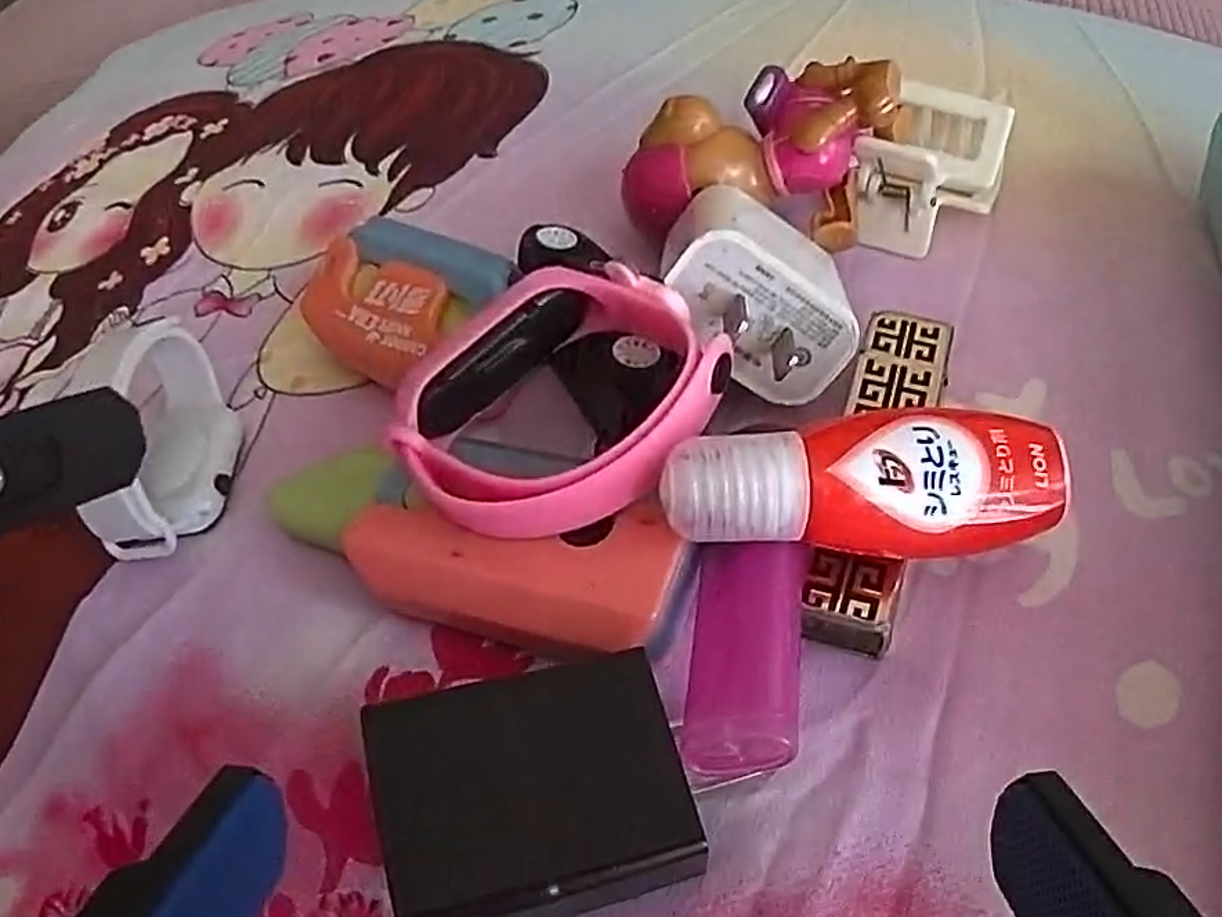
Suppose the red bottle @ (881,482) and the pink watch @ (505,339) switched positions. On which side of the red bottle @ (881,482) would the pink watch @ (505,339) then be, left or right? right
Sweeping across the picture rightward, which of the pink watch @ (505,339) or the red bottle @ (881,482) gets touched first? the pink watch
